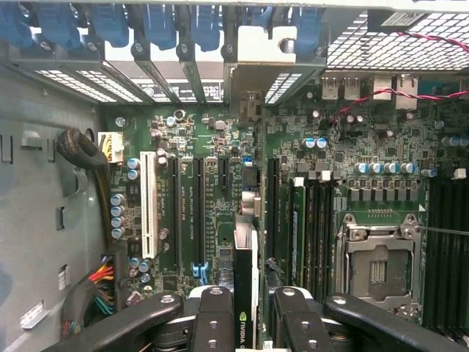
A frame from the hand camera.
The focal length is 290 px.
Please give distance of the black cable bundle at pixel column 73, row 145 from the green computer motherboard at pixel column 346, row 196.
211mm

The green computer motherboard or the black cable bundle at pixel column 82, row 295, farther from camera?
the green computer motherboard

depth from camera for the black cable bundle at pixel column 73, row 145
175mm

